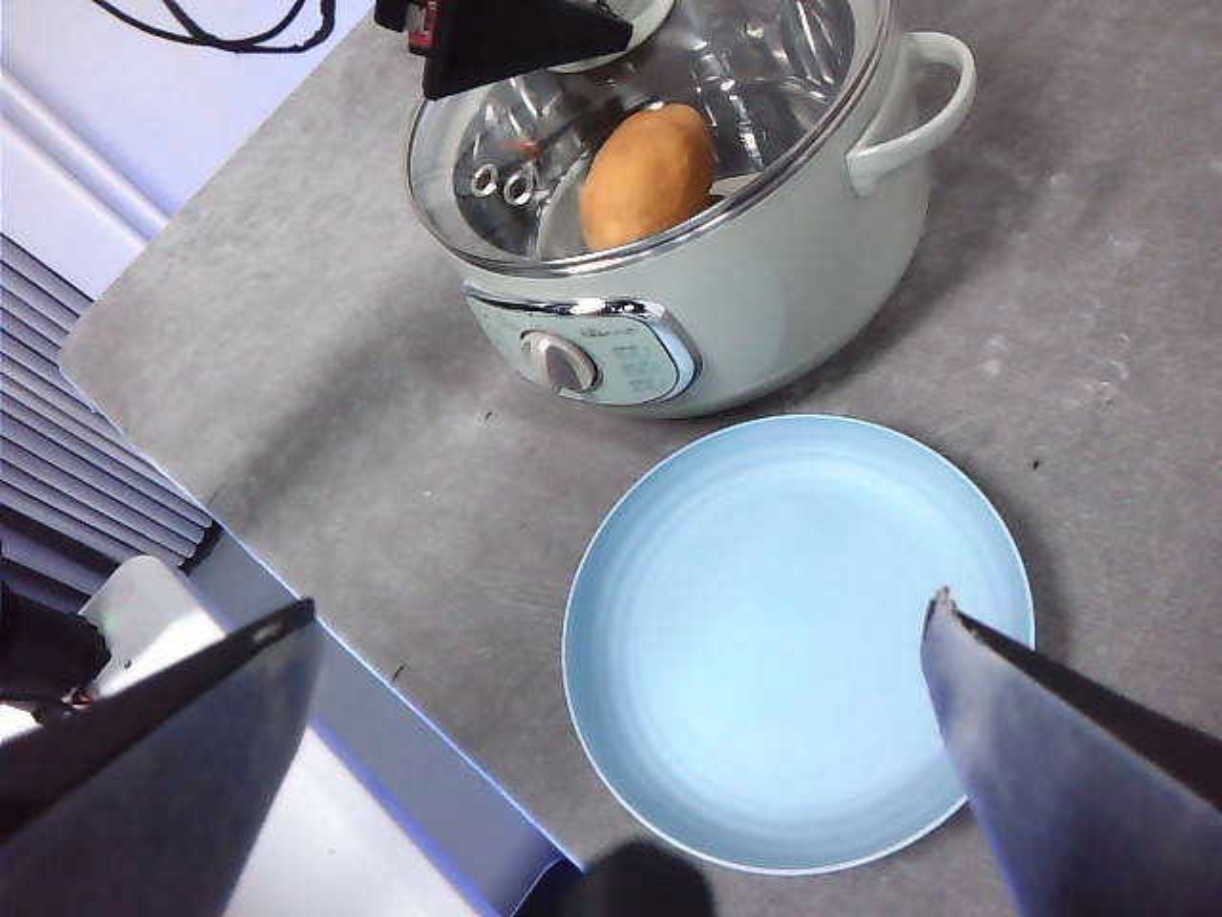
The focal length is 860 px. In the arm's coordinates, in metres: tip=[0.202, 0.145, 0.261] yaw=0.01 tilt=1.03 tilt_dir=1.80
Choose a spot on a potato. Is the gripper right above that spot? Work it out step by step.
Potato: at (648, 176)
Spot straight below the gripper: (841, 889)
Offset right in the image ≈ -0.039 m
Offset up in the image ≈ 0.301 m
Image right, in the arm's axes = (cos(yaw), sin(yaw)) = (cos(0.01), sin(0.01)) = (1.000, 0.010)
Image up, in the arm's axes = (-sin(yaw), cos(yaw)) = (-0.010, 1.000)
Move = offset right · image right + offset up · image up = -0.039 · (1.000, 0.010) + 0.301 · (-0.010, 1.000) = (-0.042, 0.301) m
Target = tip + move = (0.202, 0.145) + (-0.042, 0.301) = (0.160, 0.446) m
Distance to move = √((-0.042)² + 0.301²) = 0.304 m
Lined up (within 0.02 m)? 0.304 ≥ 0.02, so no
